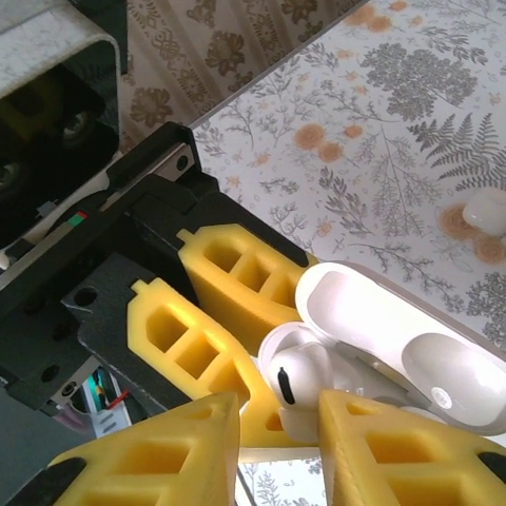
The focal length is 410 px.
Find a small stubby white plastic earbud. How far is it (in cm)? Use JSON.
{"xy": [492, 210], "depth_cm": 39.1}
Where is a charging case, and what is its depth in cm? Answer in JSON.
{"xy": [459, 378], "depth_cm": 9.7}
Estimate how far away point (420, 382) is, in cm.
9.9
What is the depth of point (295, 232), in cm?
47.7
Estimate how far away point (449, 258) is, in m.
0.407
